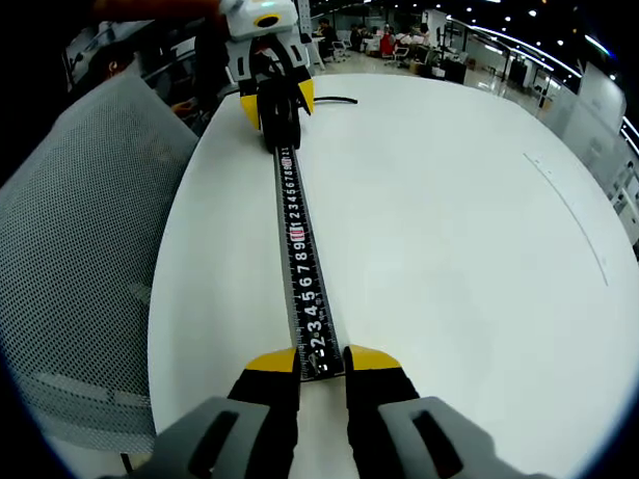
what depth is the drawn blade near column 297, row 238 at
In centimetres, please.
16.6
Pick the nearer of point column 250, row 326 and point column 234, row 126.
point column 250, row 326
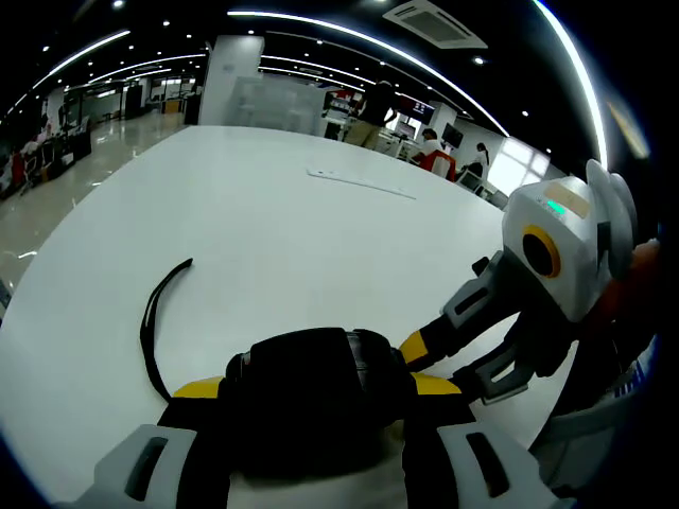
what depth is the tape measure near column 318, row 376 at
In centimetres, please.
6.8
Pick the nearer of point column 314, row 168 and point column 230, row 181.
point column 230, row 181
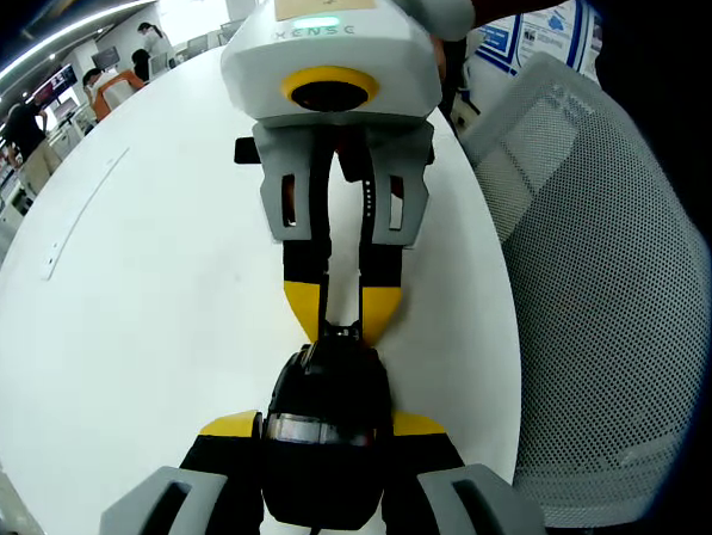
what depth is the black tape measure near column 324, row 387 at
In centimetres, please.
8.9
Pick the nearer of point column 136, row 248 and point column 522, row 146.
point column 136, row 248
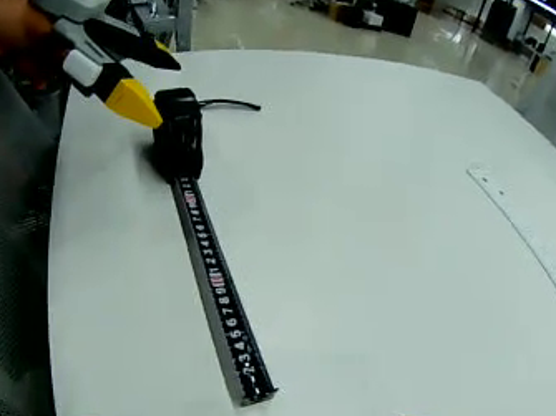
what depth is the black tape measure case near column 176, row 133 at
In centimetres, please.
33.3
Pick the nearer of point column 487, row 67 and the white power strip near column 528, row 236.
white power strip near column 528, row 236
